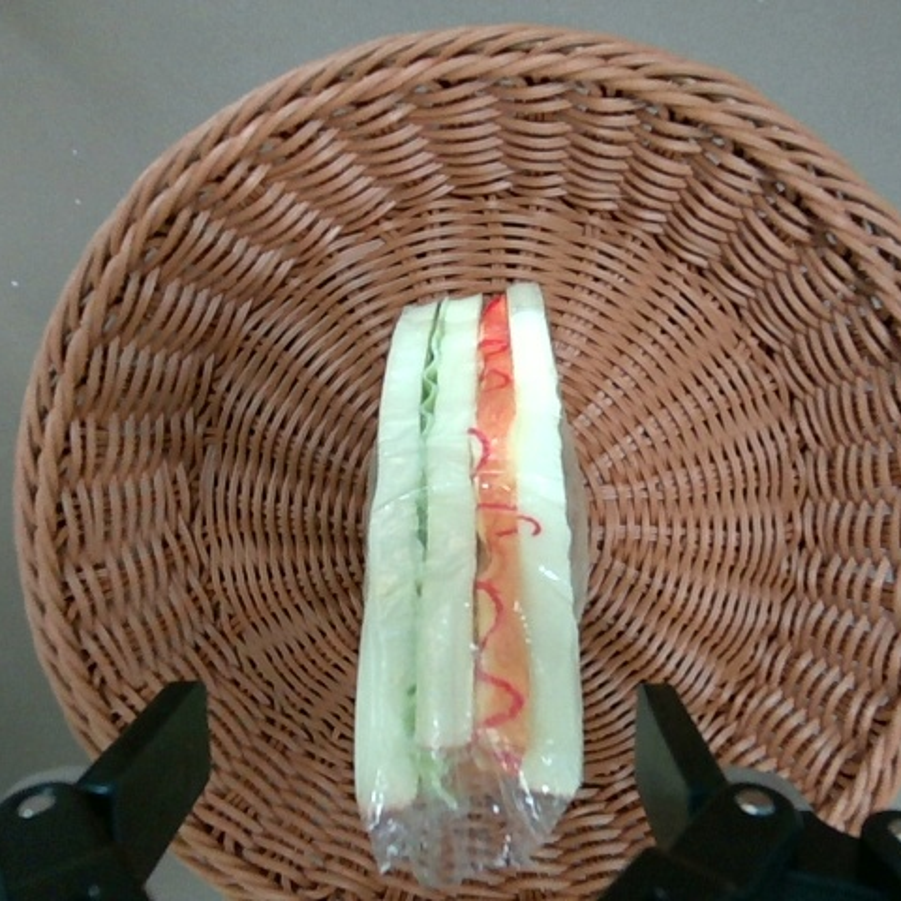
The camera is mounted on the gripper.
In the tool frame, the basket at column 778, row 338 is offset from the fingertips by 111 millimetres right, 79 millimetres up and 92 millimetres forward.
